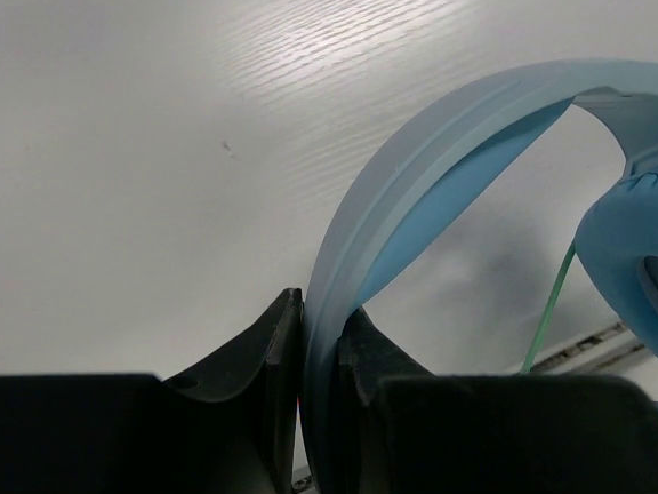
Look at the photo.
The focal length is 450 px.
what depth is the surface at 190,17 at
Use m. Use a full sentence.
In camera coordinates, the surface at 190,17 has a depth of 0.238 metres.
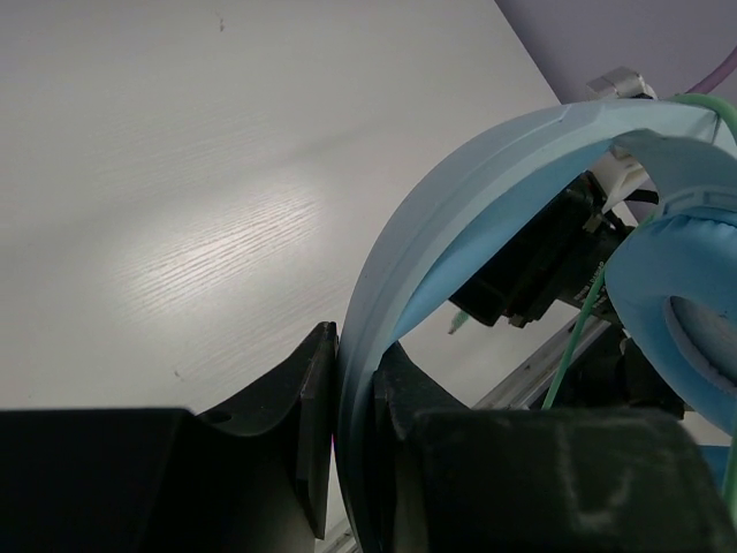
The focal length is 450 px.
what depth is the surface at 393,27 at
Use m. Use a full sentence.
In camera coordinates, the surface at 393,27 has a depth of 0.606 metres.
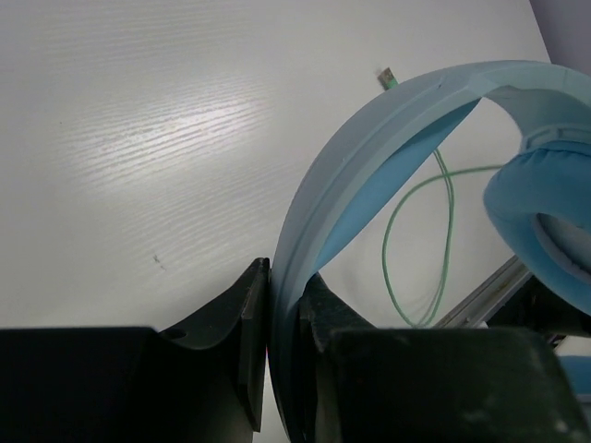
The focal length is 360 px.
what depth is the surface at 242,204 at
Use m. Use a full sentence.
In camera coordinates, the surface at 242,204 has a depth of 0.301 metres.
